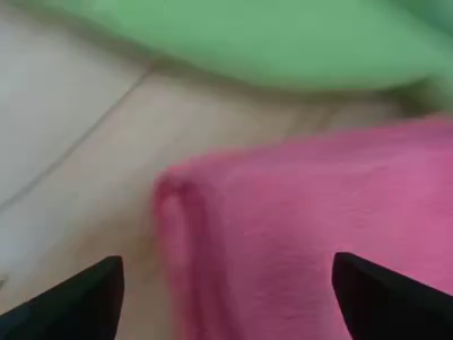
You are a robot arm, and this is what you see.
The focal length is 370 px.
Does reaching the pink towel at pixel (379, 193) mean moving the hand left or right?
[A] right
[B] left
[A] right
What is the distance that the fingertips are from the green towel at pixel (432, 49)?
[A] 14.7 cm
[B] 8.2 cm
[A] 14.7 cm
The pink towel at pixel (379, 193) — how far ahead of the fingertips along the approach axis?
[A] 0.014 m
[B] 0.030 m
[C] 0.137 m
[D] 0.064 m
[B] 0.030 m
